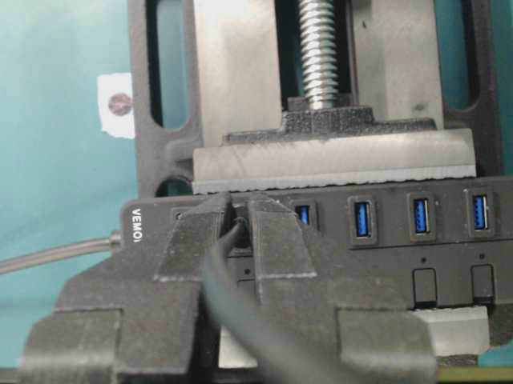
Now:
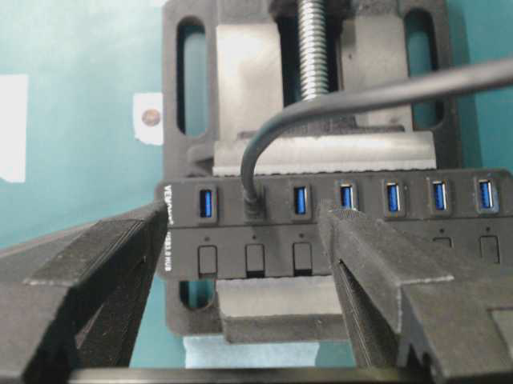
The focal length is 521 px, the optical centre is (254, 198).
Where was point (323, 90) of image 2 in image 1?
[330, 73]
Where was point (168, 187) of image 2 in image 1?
[137, 211]
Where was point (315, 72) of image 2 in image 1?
[320, 51]
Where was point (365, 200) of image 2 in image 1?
[385, 220]
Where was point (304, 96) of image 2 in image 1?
[307, 82]
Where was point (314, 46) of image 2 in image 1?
[318, 16]
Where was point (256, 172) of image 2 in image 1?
[247, 187]
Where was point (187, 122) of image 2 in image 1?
[165, 109]
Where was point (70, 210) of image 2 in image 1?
[29, 221]
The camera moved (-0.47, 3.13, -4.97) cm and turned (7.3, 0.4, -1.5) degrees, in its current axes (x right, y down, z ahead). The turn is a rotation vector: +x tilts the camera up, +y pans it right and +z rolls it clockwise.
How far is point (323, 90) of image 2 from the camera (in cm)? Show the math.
Same point in image 1: (330, 73)
Lens distortion: small
Corrected for the turn = (330, 73) rotated by (-7.3, -0.4, 1.5) degrees = (327, 143)
Disparity in y = 143 - 90 = 53 px
Pixels from centre = 143 - 198 = -55 px
Depth = (focal length * move down - pixels from centre * move ahead) / disparity = (521 * 3.13 - (-55) * (-4.97)) / 53 = (1630.73 - 273.35) / 53 = 1357.38 / 53 = 25.6 cm
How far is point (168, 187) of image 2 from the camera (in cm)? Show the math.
Same point in image 1: (137, 211)
Lens distortion: small
Corrected for the turn = (137, 211) rotated by (-7.3, -0.4, 1.5) degrees = (131, 275)
Disparity in y = 275 - 187 = 88 px
Pixels from centre = 275 - 198 = 77 px
Depth = (focal length * move down - pixels from centre * move ahead) / disparity = (521 * 3.13 - 77 * (-4.97)) / 88 = (1630.73 - (-382.69)) / 88 = 2013.42 / 88 = 22.9 cm
